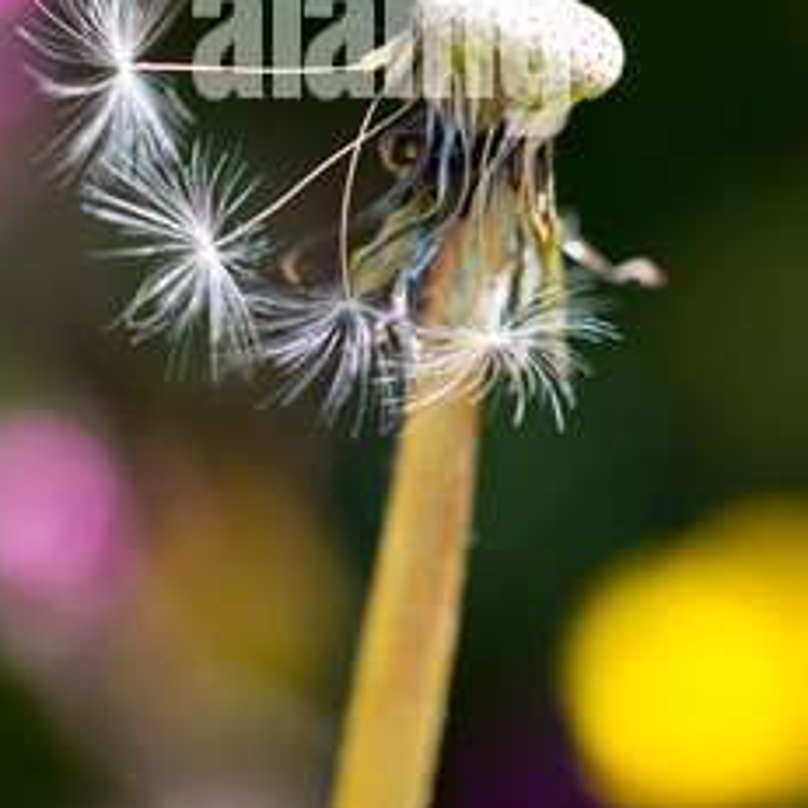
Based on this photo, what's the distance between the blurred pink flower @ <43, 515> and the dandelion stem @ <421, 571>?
144 millimeters.
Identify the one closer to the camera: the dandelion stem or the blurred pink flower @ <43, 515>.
The dandelion stem.
